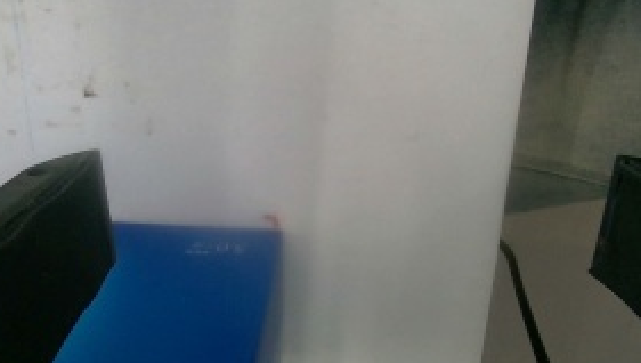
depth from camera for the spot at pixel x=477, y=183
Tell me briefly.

Roughly 30.8 centimeters from the viewpoint.

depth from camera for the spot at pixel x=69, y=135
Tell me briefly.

Roughly 30.0 centimeters from the viewpoint.

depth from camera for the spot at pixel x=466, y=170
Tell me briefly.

Roughly 30.5 centimeters from the viewpoint.

